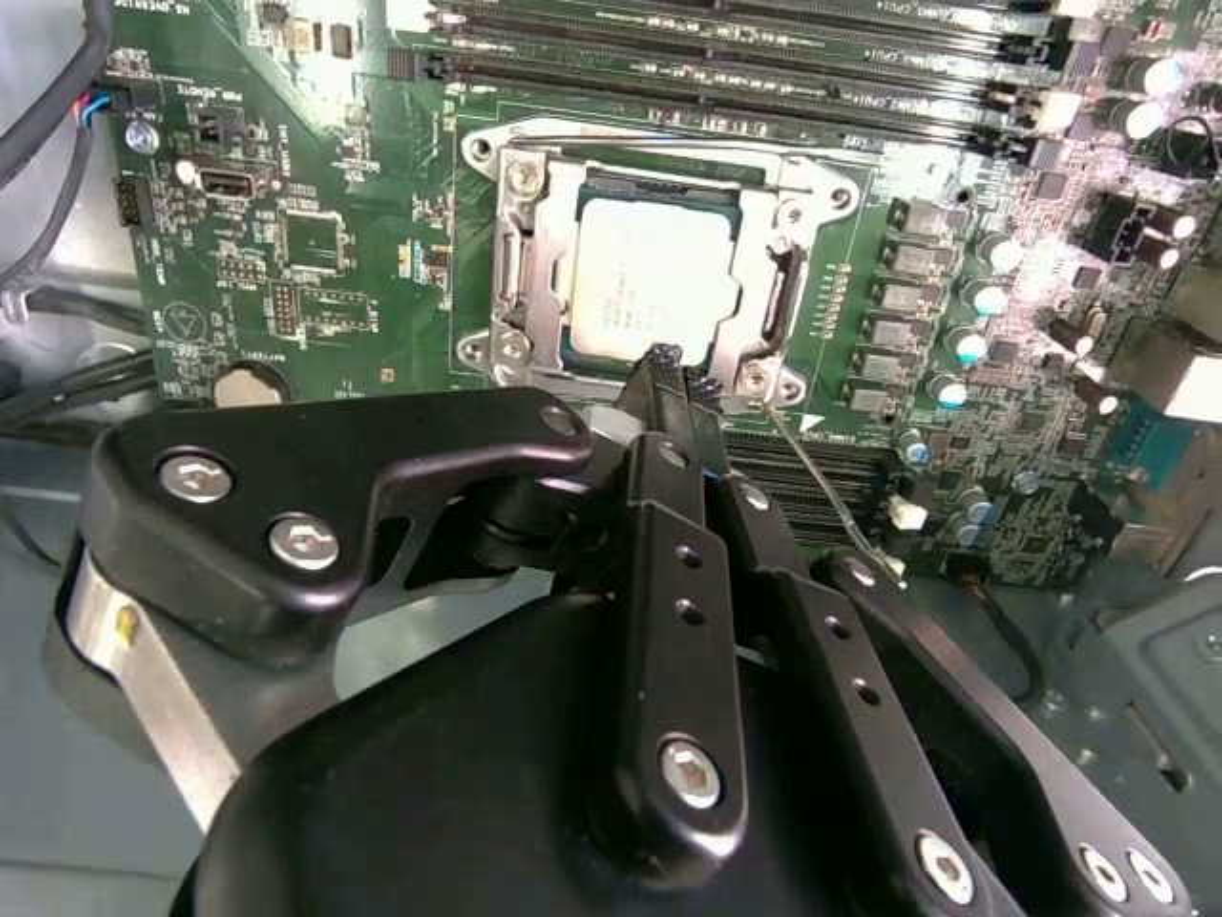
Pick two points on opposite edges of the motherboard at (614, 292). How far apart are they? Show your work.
True size: about 29.1 cm
Edges: (142, 292), (1205, 292)
Size in pixels = 1205 - 142 = 1063 px
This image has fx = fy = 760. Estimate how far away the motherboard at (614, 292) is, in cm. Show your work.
Depth = focal length * true size / size in pixels = 760 * 29.1 / 1063 = 20.8 cm
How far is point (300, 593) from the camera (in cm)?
6.8
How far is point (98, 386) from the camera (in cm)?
24.0
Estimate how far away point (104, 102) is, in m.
0.175
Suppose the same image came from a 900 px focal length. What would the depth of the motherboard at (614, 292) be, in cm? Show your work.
Depth = focal length * true size / size in pixels = 900 * 29.1 / 1063 = 24.6 cm
